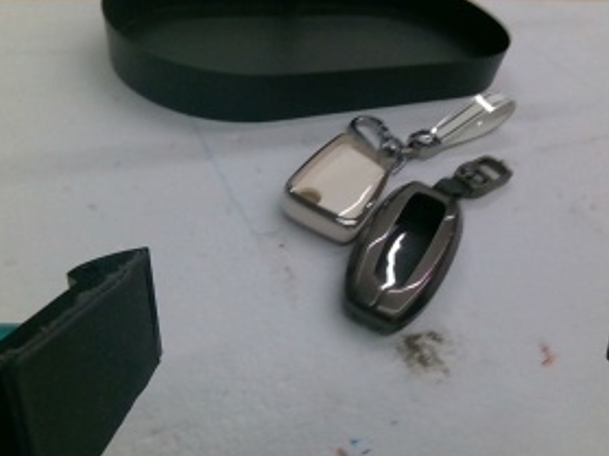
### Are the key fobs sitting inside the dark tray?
No, they are lying outside it.

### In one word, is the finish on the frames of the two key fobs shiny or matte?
Shiny

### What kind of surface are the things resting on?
They are resting on a whitish surface with some smudges and coloured marks.

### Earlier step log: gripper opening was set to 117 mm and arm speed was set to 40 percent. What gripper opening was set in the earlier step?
The gripper opening was set to 117 mm.

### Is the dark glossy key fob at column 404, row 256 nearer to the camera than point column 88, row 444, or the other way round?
point column 88, row 444

